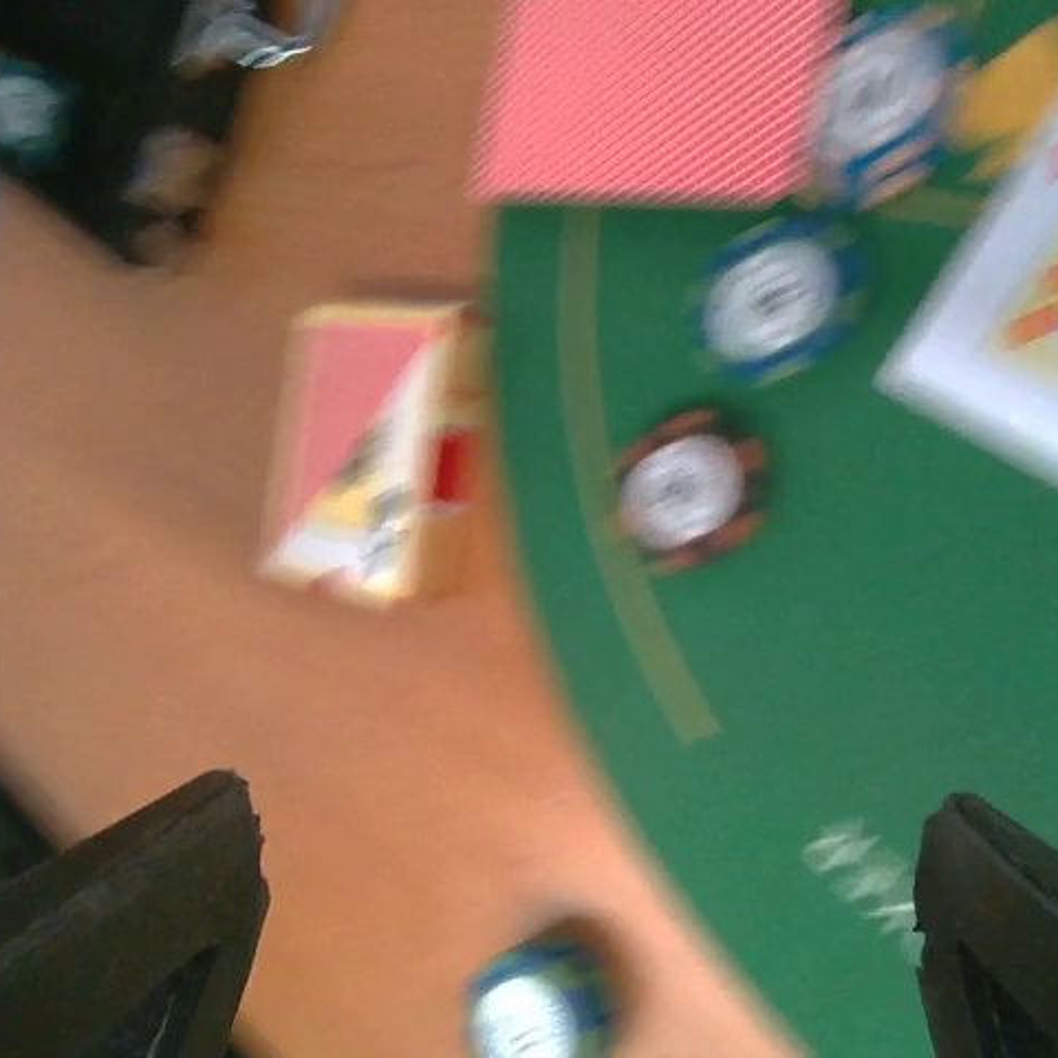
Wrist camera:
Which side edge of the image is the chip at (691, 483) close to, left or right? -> Right.
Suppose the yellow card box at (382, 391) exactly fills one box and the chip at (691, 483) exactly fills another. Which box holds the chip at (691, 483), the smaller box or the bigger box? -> The smaller box.
